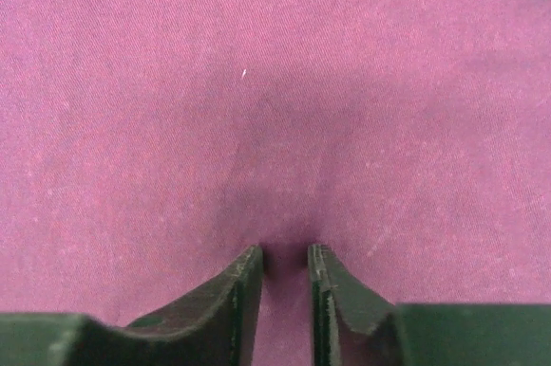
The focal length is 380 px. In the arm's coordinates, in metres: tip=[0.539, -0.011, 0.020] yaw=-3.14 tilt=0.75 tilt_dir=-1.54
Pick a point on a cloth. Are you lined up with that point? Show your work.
Cloth: at (414, 129)
Spot straight below the gripper: (284, 251)
Gap right in the image ~ 0.050 m
Gap up in the image ~ 0.048 m
Image right, in the arm's axes = (cos(yaw), sin(yaw)) = (cos(-3.14), sin(-3.14)) = (-1.000, -0.002)
Image up, in the arm's axes = (-sin(yaw), cos(yaw)) = (0.002, -1.000)
Move = gap right * image right + gap up * image up = 0.050 * (-1.000, -0.002) + 0.048 * (0.002, -1.000) = (-0.050, -0.048) m
New position = tip + move = (0.539, -0.011) + (-0.050, -0.048) = (0.489, -0.059) m
Length of the move = sqrt((-0.050)**2 + (-0.048)**2) = 0.069 m
Lined up (within 0.02 m)? 0.069 >= 0.02, so no
